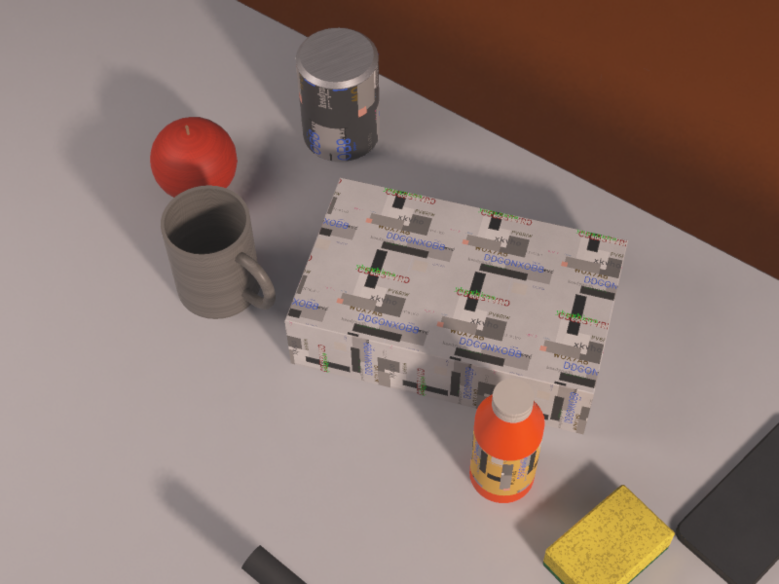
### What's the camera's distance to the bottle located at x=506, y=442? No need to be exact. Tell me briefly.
About 0.95 m from the camera.

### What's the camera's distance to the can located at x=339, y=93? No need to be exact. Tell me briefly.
About 1.14 m from the camera.

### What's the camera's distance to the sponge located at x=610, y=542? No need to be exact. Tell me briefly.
About 0.98 m from the camera.

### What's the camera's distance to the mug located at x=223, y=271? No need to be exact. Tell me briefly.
About 1.07 m from the camera.

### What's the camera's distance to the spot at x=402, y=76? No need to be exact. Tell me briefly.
About 2.42 m from the camera.

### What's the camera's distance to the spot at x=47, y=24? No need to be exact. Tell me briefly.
About 1.33 m from the camera.

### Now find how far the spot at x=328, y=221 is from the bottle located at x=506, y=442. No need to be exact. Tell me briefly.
Around 0.27 m.

